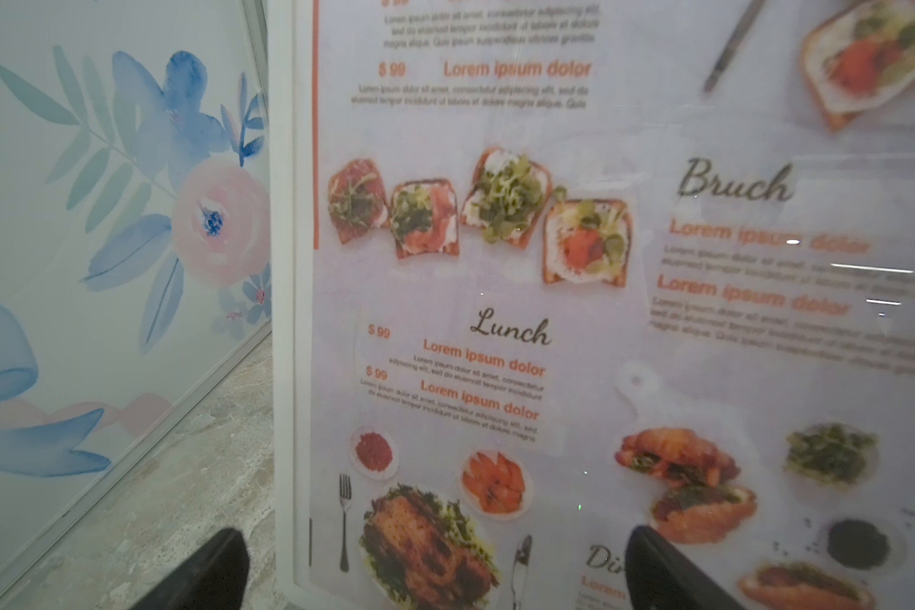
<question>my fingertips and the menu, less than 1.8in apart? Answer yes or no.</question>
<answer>no</answer>
